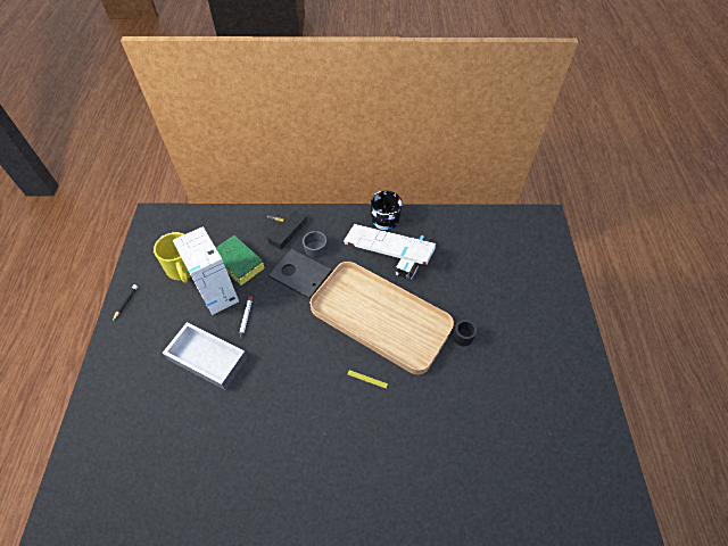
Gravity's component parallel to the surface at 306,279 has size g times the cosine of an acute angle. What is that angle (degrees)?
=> 89 deg
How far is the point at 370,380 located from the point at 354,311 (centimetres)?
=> 16.9 cm
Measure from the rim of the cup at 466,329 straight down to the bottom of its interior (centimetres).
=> 3.3 cm
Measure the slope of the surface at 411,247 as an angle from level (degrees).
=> 12 deg
